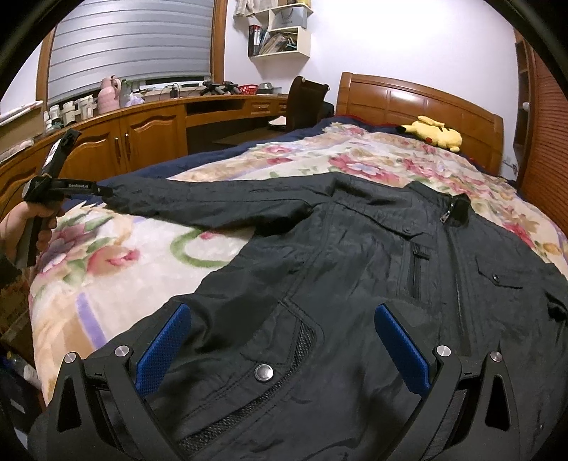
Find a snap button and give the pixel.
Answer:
(263, 372)

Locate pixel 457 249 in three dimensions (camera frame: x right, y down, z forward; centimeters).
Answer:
(25.9, 1.4, 25.8)

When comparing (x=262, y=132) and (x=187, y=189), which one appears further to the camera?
(x=262, y=132)

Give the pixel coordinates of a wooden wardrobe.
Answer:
(547, 142)

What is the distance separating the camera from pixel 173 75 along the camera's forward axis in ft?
3.677

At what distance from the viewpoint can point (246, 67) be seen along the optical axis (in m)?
1.571

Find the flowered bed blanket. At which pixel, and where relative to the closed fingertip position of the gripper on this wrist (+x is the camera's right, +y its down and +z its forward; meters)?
[117,255], offset (-0.208, -0.017, 0.096)

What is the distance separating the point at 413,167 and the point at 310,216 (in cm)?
65.4

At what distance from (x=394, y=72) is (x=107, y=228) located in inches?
76.83

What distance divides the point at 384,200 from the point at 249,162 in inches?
14.62

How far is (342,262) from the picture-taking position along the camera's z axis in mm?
219

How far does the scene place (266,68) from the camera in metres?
1.708

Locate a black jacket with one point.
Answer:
(355, 284)

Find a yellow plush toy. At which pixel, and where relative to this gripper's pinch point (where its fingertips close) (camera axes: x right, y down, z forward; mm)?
(433, 133), offset (972, -724, 948)

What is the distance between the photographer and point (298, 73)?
1.609m

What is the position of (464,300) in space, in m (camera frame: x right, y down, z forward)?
(0.193, 0.064, 0.172)

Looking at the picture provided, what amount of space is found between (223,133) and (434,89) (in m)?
1.584

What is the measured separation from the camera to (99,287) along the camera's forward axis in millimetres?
175

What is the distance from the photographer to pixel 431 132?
108.7 centimetres

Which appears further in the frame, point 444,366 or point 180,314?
point 180,314

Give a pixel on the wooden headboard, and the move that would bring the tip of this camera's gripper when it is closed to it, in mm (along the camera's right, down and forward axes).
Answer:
[419,103], offset (998, -1035, 1048)

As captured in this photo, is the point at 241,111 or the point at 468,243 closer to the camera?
the point at 468,243

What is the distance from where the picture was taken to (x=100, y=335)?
0.431 ft
